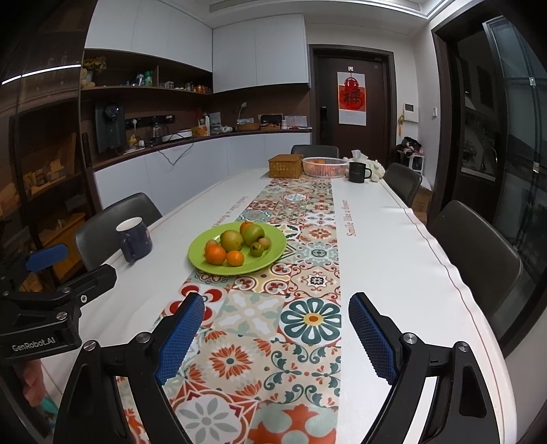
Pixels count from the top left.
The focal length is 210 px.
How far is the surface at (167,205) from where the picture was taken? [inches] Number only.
52.6
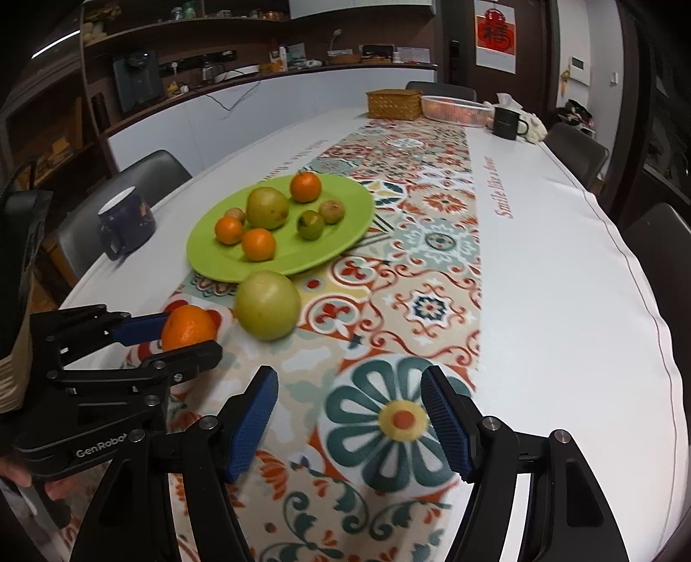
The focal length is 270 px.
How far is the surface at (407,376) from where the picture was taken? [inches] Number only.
6.6
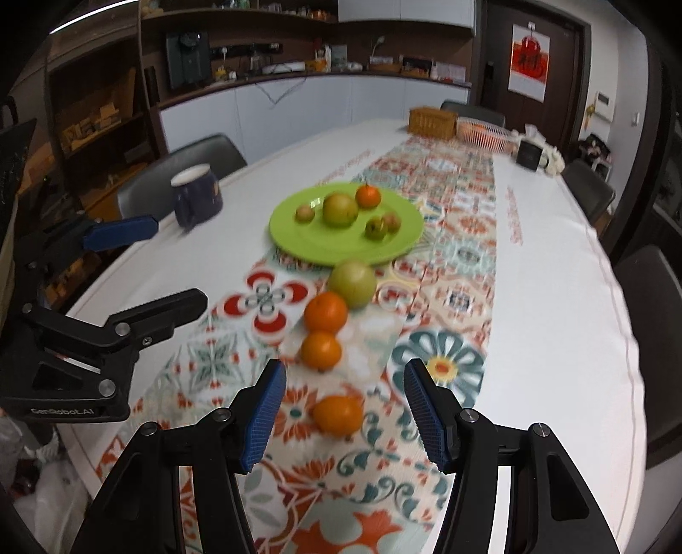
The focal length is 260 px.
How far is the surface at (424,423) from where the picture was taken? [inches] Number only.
3.5
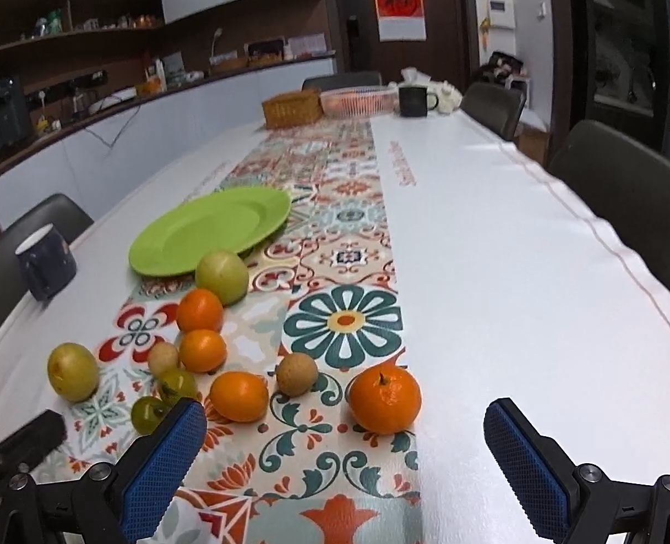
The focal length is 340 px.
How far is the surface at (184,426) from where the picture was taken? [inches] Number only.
3.6
